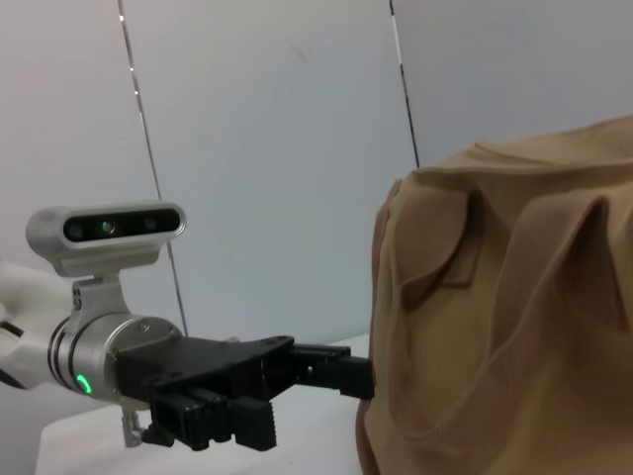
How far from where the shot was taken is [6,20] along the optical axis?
76.2 centimetres

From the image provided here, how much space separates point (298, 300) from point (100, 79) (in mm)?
410

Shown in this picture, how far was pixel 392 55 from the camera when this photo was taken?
0.923m

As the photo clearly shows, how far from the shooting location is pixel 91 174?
2.639ft

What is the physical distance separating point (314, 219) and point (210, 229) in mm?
155

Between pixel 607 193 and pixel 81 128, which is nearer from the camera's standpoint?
pixel 607 193

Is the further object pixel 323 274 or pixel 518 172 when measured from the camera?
pixel 323 274

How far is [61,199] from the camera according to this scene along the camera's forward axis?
0.796 metres

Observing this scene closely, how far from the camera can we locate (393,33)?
3.022 ft

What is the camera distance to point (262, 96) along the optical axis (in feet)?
2.838

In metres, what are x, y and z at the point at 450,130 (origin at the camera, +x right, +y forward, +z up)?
(0.184, 0.870, 0.158)

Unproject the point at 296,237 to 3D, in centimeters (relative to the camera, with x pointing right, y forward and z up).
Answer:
(-4.0, 89.3, 0.1)

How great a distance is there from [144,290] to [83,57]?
31.8 cm

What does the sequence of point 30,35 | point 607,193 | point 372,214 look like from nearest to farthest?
1. point 607,193
2. point 30,35
3. point 372,214

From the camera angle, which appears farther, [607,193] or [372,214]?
[372,214]

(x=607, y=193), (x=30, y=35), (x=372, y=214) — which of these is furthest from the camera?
(x=372, y=214)

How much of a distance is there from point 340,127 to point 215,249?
0.862ft

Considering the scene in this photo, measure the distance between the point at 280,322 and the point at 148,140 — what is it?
1.053 ft

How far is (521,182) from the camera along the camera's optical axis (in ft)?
0.884

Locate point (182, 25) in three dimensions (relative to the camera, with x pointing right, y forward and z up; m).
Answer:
(-0.192, 0.826, 0.293)

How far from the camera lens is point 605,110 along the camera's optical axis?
642 millimetres

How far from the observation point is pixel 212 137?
0.847m

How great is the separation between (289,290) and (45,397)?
359 millimetres
